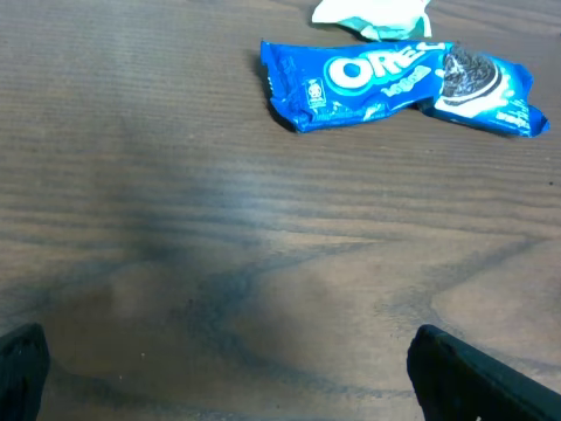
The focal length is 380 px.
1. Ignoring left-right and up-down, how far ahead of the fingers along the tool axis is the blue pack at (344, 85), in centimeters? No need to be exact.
About 16 centimeters, forward only.
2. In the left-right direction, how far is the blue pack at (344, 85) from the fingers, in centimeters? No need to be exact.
7 centimeters right, more or less.
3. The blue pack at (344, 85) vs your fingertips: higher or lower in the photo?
In the photo, the blue pack at (344, 85) appears higher than the fingertips.
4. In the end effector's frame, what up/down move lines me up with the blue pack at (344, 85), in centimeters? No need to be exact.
Move the gripper 4 centimeters up.
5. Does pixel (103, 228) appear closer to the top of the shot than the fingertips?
Yes.
